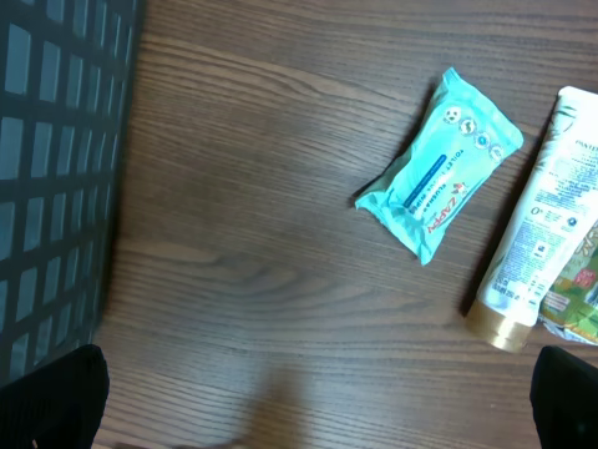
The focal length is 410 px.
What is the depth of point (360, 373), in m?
0.366
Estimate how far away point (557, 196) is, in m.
0.307
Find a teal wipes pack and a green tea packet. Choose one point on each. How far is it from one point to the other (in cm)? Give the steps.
Teal wipes pack: at (415, 198), depth ≈ 31.0 cm
Green tea packet: at (581, 303), depth ≈ 30.2 cm
Offset in the image plane ≈ 14.7 cm
Depth offset = 31.0 − 30.2 = 0.8 cm
Total distance = √(offset in the image plane² + depth offset²) = √(14.7² + 0.8²) = 14.7 cm
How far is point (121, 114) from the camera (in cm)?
29.3
